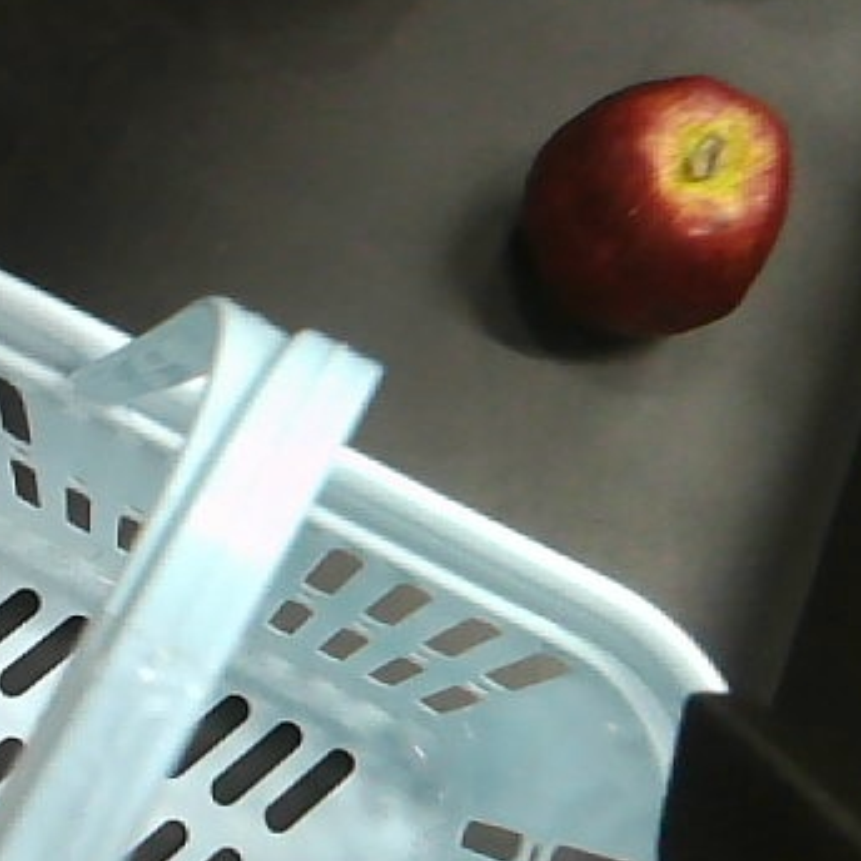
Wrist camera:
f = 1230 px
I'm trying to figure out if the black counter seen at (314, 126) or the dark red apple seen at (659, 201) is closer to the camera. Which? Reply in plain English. Comparing the black counter seen at (314, 126) with the dark red apple seen at (659, 201), the nearer to the camera is the dark red apple.
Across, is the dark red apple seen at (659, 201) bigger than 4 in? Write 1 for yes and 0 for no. 0
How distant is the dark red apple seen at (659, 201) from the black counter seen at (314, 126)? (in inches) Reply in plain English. distance from the black counter seen at (314, 126) to the dark red apple seen at (659, 201) is roughly 5.2 in
